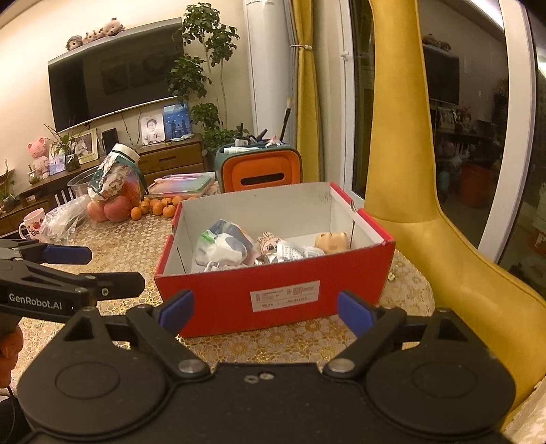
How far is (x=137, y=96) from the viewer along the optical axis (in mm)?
1578

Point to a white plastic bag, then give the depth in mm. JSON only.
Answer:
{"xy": [222, 246], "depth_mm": 354}

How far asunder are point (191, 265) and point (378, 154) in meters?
0.444

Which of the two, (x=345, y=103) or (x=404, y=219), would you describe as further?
(x=345, y=103)

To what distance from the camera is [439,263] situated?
0.421 meters

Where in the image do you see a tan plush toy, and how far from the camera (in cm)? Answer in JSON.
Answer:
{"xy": [331, 241], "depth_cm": 37.4}

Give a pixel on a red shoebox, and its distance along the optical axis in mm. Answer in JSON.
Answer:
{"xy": [212, 290], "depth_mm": 264}

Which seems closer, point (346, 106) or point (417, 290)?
point (417, 290)

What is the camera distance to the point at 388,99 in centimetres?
42.6

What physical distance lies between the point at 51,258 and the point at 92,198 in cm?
49.5

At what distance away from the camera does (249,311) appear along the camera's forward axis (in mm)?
291

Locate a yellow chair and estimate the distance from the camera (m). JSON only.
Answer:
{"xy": [443, 239], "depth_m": 0.438}

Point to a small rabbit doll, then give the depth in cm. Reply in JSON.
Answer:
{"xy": [269, 244], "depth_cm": 43.2}

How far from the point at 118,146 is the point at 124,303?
46.5 cm

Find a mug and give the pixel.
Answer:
(32,222)

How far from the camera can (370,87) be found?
1396mm

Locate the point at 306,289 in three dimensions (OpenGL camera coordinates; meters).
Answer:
(0.045, -0.064, -0.285)

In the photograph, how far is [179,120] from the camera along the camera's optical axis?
1.814 meters

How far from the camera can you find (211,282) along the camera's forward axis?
10.12 inches

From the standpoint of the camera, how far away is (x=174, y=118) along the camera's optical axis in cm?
180.0

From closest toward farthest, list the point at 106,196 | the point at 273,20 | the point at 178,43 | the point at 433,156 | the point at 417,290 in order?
1. the point at 417,290
2. the point at 433,156
3. the point at 106,196
4. the point at 273,20
5. the point at 178,43

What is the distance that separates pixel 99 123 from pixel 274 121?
4.746 feet

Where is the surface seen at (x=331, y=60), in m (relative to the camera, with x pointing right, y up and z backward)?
(0.398, 1.073, -1.282)
